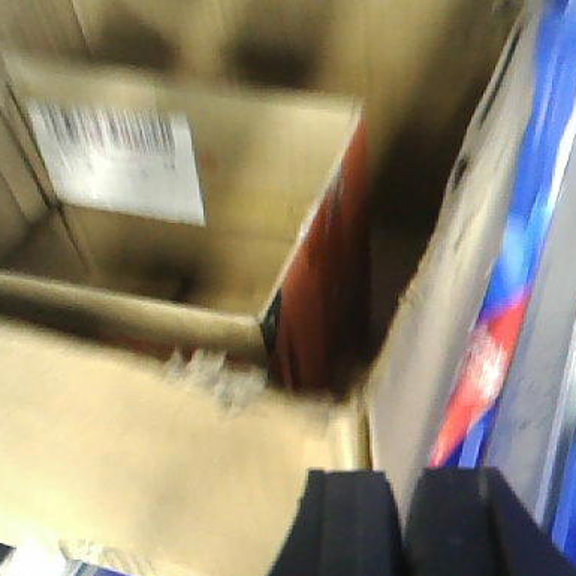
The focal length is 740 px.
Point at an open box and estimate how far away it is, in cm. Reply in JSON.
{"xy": [150, 422], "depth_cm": 24.1}
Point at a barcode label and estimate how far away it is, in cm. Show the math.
Position in the image: (120, 159)
Edges: (38, 148), (198, 171)
Span in pixels = √((198 - 38)² + (171 - 148)²) = 162 px
True span ≈ 9.8 cm
Depth = focal length · true span / span in pixels = 740 · 9.8 / 162 = 44.8 cm
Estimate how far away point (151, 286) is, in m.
0.475
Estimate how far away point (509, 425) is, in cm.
39.4
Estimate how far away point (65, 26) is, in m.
0.467
